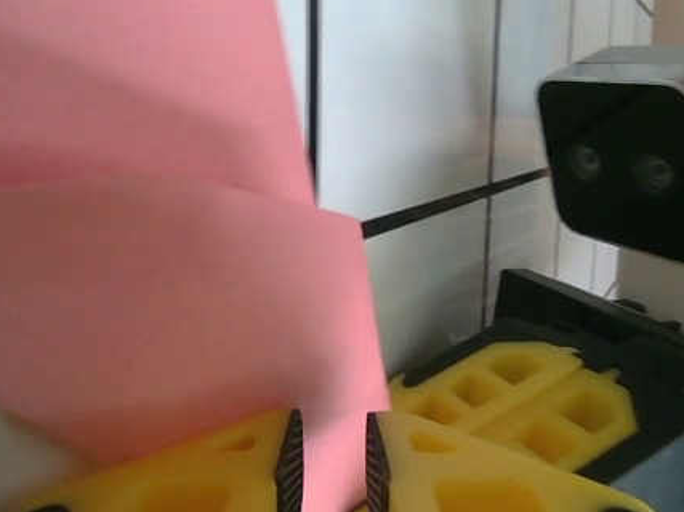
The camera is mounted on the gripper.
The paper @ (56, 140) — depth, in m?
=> 0.070 m.
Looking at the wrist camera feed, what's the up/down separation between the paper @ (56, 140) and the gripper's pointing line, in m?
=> Up 0.048 m.
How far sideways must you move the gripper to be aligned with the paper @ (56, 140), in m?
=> Left 0.031 m.
